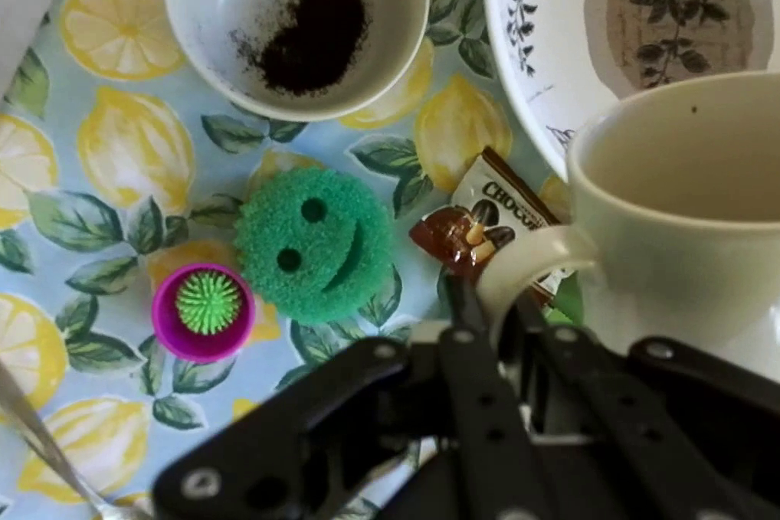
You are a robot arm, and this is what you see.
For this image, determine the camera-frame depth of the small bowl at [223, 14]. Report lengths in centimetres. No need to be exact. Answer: 35
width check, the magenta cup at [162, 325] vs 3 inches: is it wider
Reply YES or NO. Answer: NO
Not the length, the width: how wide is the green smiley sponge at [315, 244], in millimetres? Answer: 95
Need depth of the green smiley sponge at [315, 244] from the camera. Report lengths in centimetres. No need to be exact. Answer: 34
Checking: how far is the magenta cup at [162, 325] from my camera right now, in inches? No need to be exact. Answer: 13
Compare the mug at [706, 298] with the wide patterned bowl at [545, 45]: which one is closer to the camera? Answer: mug
